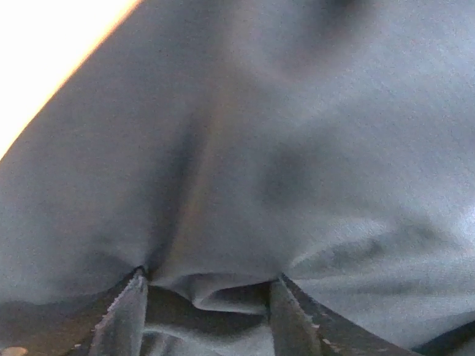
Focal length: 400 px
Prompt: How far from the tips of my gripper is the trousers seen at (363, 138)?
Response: 7.2 cm

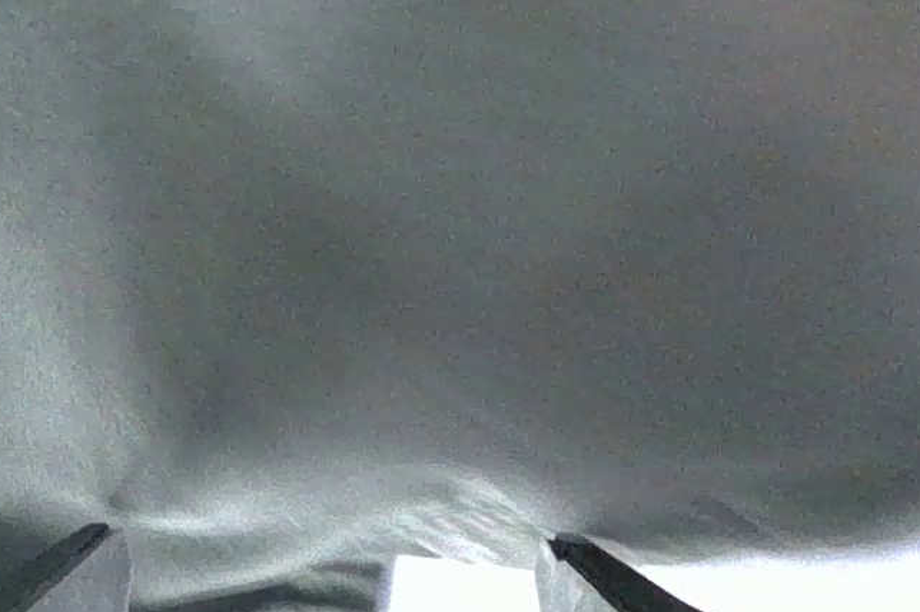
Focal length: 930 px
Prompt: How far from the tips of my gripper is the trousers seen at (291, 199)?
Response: 6.6 cm

